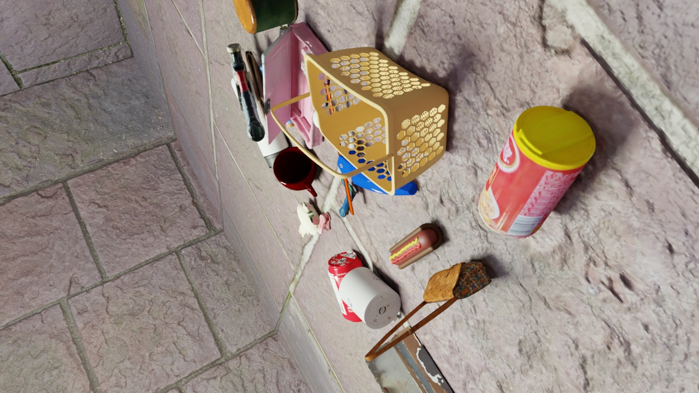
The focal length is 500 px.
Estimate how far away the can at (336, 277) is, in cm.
107.1
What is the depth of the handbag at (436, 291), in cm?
64.1
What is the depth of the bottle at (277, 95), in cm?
99.7
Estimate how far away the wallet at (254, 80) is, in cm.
100.6
